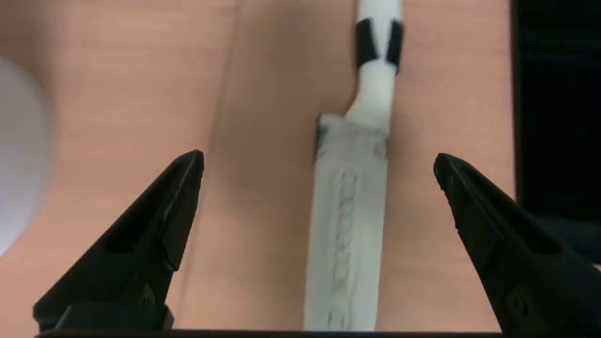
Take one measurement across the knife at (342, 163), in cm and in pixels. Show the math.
True span ≈ 4.7 cm
Endpoints: (315, 161), (387, 168)
Span in the image = √((387 − 315)² + (168 − 161)²) = 72 px
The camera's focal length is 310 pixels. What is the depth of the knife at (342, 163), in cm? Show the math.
Distance from the camera = focal length × true span / span in the image = 310 × 4.7 / 72 = 20.2 cm
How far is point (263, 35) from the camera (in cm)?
24.1
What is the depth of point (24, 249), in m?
0.200
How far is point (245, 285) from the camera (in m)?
0.193
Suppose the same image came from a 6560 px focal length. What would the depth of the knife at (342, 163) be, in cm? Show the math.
Distance from the camera = focal length × true span / span in the image = 6560 × 4.7 / 72 = 428.2 cm
